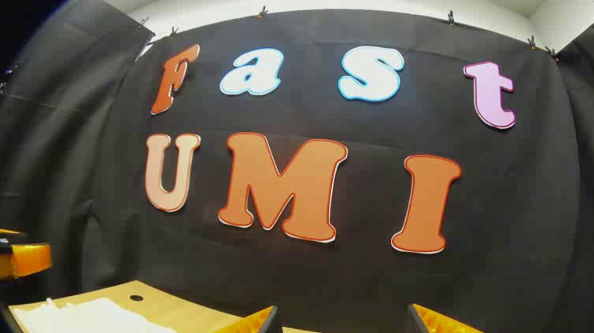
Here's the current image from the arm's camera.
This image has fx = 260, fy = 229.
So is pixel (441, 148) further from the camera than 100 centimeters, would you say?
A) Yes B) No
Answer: B
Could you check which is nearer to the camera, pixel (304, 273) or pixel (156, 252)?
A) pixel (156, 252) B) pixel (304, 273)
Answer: B
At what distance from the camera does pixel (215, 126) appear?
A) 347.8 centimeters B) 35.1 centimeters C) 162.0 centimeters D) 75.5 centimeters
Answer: D
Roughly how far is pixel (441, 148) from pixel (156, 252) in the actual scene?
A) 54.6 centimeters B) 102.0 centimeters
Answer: B
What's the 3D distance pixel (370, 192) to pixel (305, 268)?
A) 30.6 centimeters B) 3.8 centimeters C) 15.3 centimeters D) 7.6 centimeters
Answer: A
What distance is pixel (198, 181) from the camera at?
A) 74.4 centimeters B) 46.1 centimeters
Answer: A
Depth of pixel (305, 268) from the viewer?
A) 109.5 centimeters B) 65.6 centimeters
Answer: B
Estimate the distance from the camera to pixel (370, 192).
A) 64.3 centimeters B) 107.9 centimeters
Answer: A
